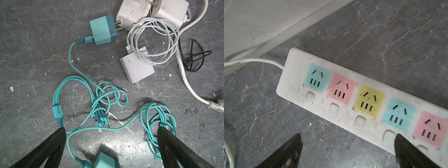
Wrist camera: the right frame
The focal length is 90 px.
| the power strip at <348, 107> distance from viewpoint | 140 mm |
| fingertip-to-power strip at <348, 107> lateral offset | left by 3 mm |
